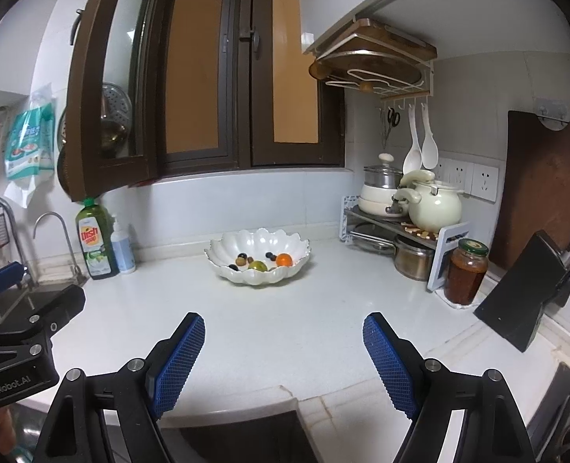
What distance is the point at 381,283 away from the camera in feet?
1.91

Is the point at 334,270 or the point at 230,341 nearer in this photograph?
the point at 230,341

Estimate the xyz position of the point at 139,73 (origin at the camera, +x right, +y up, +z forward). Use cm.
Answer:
(-42.8, 47.9, 51.0)

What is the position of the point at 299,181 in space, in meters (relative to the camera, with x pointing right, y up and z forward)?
(0.049, 0.168, 0.801)

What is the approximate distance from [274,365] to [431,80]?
0.78 m

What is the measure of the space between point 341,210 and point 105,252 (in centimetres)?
77.1

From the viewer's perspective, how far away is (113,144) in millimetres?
544

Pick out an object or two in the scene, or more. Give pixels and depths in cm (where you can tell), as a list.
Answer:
- dark knife block (528, 291)
- brown board (544, 184)
- white scalloped bowl (296, 241): 71.4 cm
- orange fruit (284, 259)
- green fruit (258, 267)

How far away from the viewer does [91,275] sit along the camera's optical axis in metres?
0.57

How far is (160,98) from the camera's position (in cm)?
70.1

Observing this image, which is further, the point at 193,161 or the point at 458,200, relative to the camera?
the point at 193,161

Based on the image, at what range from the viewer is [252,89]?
2.355ft

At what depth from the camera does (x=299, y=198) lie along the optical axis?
32.34 inches

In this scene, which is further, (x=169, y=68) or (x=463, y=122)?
(x=169, y=68)

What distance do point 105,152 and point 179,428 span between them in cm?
68.0

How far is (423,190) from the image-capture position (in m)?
0.54

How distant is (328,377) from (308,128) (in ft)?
2.60

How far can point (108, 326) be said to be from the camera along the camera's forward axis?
15.53 inches
